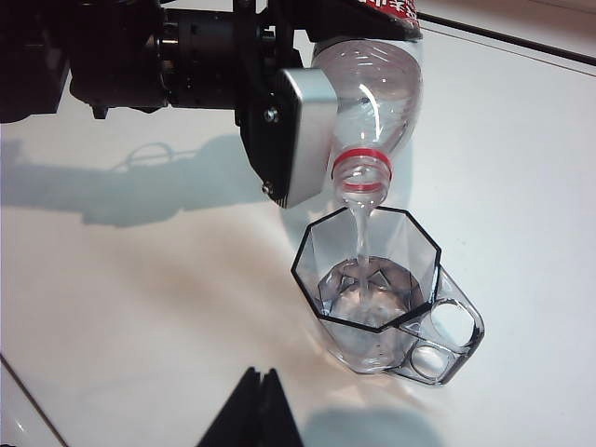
The forward offset of the faceted mug @ (376, 299) from the gripper's fingertips along the gripper's pointing direction is seven inches.
Looking through the wrist camera, the vertical separation between the gripper's forward line and the bottle @ (372, 93) is one inch up.
The along-axis distance from the fingertips to the bottle @ (372, 93) works out to six inches.
